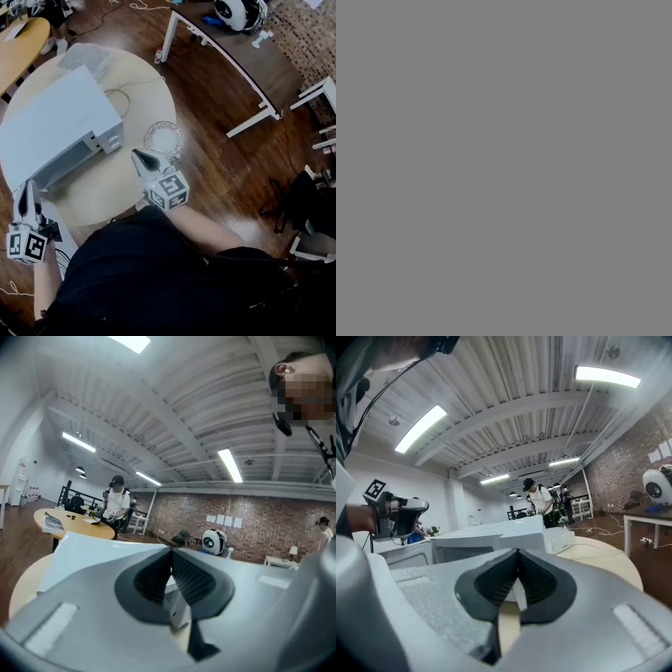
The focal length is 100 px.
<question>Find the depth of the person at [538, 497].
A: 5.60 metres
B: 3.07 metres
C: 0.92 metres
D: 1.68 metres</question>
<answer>D</answer>
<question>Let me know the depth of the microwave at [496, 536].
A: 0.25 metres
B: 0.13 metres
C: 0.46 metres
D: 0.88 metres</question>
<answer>A</answer>
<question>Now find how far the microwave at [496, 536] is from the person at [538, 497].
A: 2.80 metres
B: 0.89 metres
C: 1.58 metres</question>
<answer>C</answer>
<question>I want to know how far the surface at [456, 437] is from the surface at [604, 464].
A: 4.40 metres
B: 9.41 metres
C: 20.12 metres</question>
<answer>A</answer>
